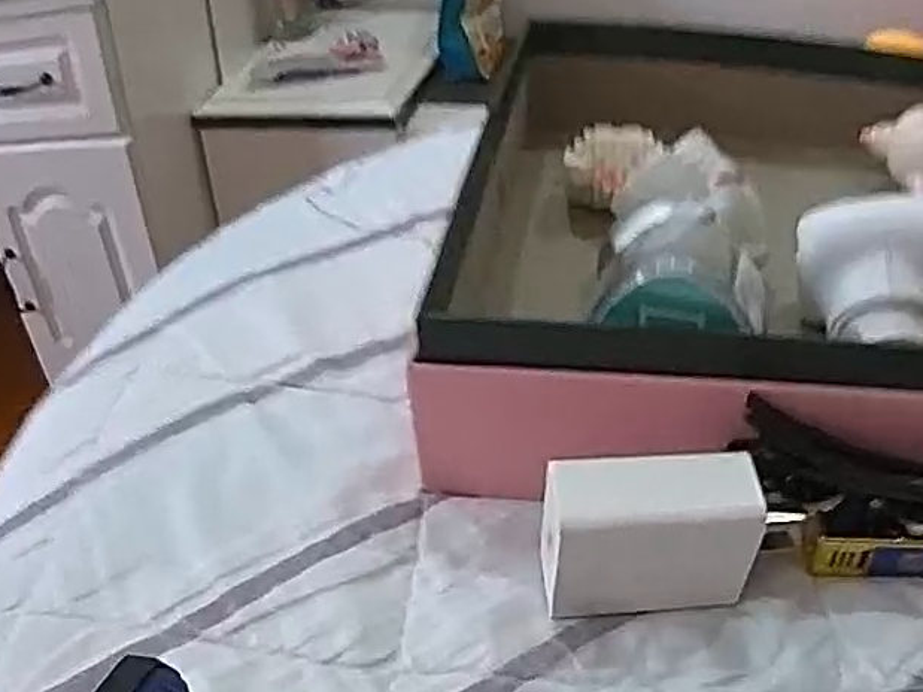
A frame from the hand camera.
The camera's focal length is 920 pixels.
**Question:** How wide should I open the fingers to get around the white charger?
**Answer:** 52 mm

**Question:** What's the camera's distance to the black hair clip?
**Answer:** 225 mm

